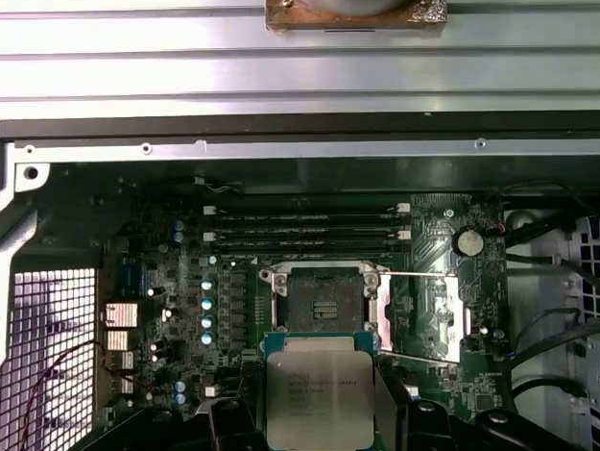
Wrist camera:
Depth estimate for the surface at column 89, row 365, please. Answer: 25.6 centimeters
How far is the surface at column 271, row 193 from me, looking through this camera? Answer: 30.6 centimeters
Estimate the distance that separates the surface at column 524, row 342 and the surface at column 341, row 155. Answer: 25.5 centimeters
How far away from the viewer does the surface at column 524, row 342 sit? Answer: 30.7 centimeters
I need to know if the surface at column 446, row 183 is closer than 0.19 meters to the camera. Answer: no
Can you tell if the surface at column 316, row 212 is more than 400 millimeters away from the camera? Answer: no
